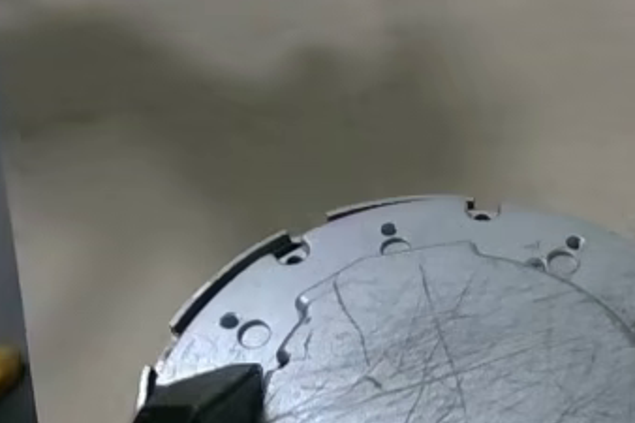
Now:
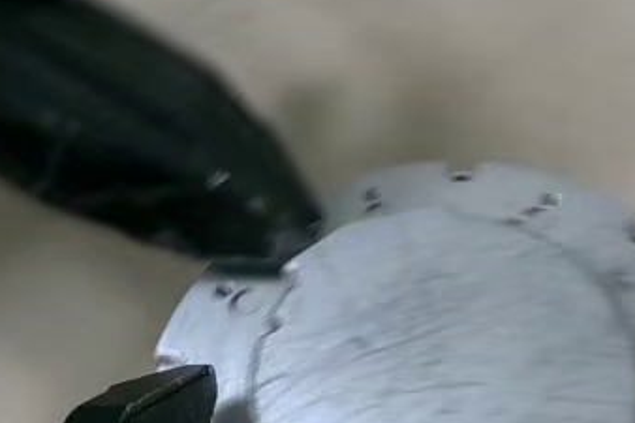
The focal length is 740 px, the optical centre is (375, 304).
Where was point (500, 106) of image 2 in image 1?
[595, 152]
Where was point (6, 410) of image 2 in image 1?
[52, 292]
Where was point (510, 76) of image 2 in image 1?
[616, 127]
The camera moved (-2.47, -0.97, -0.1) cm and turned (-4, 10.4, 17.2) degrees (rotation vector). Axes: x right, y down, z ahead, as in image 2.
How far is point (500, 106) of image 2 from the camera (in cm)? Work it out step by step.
Same point in image 1: (595, 152)
Lens distortion: small
With the camera's turn undone = (595, 152) rotated by (4, -10.4, -17.2) degrees = (398, 65)
Disparity in x = 398 - 500 = -102 px
Pixels from centre = 398 - 375 = 23 px
Depth = (focal length * move right - pixels from centre * move ahead) / disparity = (740 * (-2.47) - 23 * (-0.1)) / (-102) = (-1827.8 - (-2.3)) / (-102) = -1825.5 / (-102) = 17.9 cm
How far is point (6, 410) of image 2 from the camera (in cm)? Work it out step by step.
Same point in image 1: (52, 292)
Lens distortion: small
With the camera's turn undone = (52, 292) rotated by (4, -10.4, -17.2) degrees = (-117, 365)
Disparity in x = -117 - 6 = -123 px
Pixels from centre = -117 - 375 = -492 px
Depth = (focal length * move right - pixels from centre * move ahead) / disparity = (740 * (-2.47) - (-492) * (-0.1)) / (-123) = (-1827.8 - 49.2) / (-123) = -1877 / (-123) = 15.3 cm
